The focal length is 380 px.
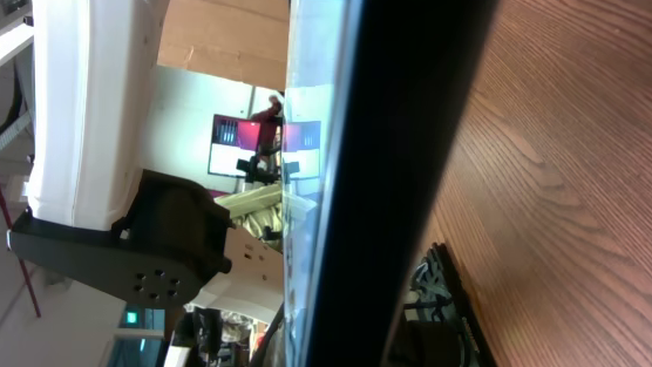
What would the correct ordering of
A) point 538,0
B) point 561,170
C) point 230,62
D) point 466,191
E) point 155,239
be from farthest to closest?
point 230,62 > point 466,191 > point 538,0 > point 561,170 > point 155,239

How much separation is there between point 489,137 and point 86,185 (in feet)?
1.53

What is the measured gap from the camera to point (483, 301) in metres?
0.48

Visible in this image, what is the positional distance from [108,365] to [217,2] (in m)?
4.88

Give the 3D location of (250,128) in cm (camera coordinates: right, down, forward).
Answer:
(-69.3, -50.9, 350.1)

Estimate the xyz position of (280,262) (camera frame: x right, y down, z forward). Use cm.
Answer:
(-4.2, 7.3, 35.6)

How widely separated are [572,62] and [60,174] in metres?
0.47

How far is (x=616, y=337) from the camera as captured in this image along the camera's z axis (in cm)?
31.4

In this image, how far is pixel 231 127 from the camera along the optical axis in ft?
11.52

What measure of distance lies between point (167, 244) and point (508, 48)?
0.48m

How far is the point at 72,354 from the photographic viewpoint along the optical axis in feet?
13.95

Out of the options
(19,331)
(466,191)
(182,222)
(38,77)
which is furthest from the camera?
(19,331)

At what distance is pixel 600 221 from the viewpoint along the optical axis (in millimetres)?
341

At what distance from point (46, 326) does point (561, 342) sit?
538.9cm

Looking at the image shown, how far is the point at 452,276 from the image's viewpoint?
53.1cm

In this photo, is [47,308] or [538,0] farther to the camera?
[47,308]

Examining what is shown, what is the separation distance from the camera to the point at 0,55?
2.99 metres

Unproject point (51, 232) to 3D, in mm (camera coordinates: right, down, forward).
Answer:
(-178, 32, 247)

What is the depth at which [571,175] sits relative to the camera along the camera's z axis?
378 millimetres

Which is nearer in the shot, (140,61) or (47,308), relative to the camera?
(140,61)

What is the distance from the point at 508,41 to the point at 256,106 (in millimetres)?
3460

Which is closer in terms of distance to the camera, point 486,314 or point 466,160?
point 486,314

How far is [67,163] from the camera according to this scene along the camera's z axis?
9.03 inches
